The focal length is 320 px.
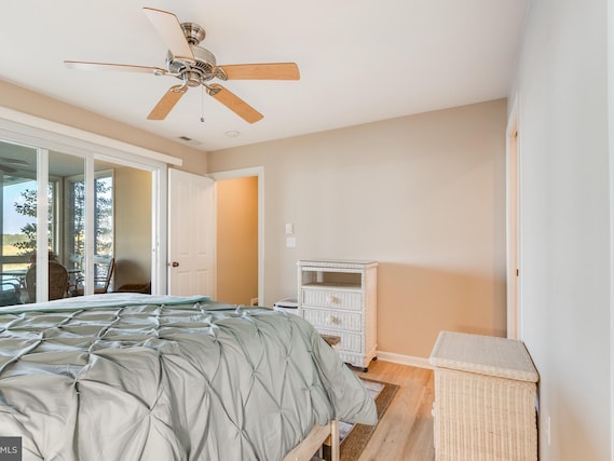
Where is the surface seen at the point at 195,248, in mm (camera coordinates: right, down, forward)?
(-1467, 241, 4190)

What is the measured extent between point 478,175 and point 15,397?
10.8 feet

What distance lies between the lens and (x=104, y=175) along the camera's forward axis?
4.39 meters

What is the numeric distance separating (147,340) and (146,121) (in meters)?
2.89

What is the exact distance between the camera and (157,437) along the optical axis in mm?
846

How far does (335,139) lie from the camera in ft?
12.1

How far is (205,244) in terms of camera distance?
14.3ft

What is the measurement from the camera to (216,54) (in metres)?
2.19

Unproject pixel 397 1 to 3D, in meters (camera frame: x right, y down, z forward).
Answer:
(0.48, -1.22, 1.75)

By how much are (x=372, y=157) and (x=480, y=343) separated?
216 cm

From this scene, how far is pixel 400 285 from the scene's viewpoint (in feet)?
10.8

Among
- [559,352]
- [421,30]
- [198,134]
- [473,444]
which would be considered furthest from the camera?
[198,134]

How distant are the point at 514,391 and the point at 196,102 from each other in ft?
9.98

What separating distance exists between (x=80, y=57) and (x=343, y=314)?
9.62 ft

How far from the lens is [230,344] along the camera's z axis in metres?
1.25

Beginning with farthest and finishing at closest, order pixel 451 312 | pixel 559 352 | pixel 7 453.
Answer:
1. pixel 451 312
2. pixel 559 352
3. pixel 7 453

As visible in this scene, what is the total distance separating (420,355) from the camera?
320cm

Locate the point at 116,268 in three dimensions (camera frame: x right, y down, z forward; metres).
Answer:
(-2.88, 0.57, 4.74)

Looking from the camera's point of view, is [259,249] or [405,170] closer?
[405,170]

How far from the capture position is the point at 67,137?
2878mm

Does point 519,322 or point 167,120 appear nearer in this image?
point 519,322

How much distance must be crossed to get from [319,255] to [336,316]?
83cm

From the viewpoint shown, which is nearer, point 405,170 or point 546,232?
point 546,232
